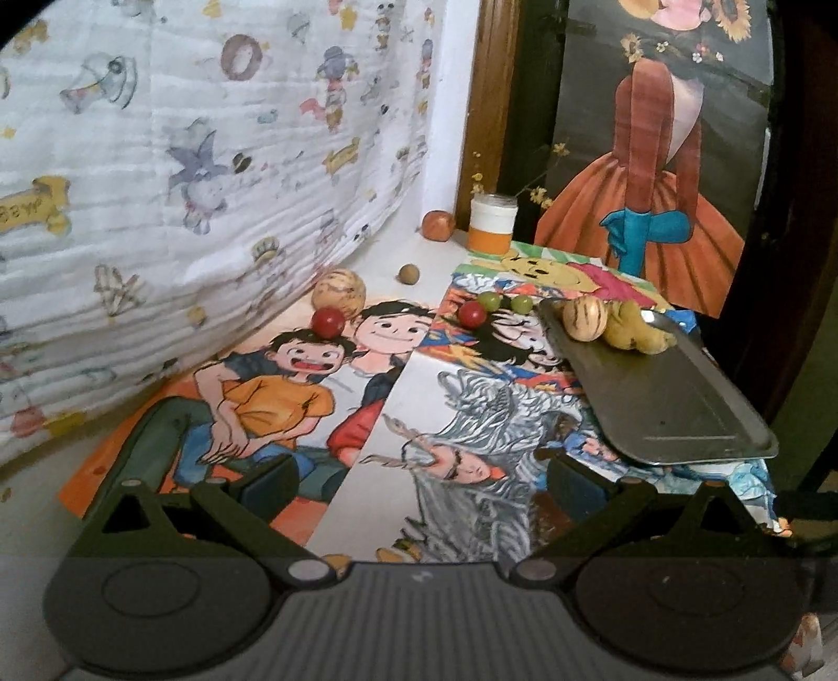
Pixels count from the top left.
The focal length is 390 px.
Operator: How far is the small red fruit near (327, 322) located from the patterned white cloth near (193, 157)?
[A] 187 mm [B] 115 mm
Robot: A
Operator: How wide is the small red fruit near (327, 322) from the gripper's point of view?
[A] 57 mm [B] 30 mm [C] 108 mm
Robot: B
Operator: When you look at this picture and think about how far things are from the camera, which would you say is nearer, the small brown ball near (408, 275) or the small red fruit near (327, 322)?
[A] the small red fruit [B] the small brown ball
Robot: A
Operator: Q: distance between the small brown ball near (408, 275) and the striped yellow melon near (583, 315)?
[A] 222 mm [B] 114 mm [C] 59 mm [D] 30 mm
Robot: A
